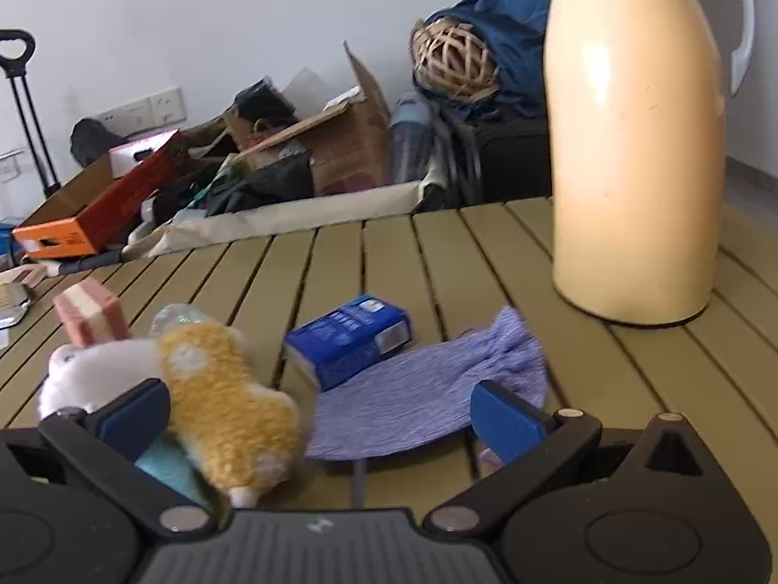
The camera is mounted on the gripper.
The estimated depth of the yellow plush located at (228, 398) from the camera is 0.213 m.
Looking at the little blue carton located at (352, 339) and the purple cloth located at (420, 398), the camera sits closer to the purple cloth.
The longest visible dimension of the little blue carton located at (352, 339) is 0.073 m.
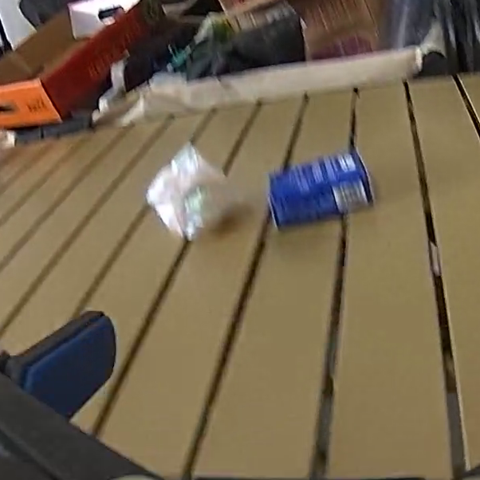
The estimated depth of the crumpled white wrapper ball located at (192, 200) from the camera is 0.427 m.
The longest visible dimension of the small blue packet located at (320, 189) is 0.077 m.
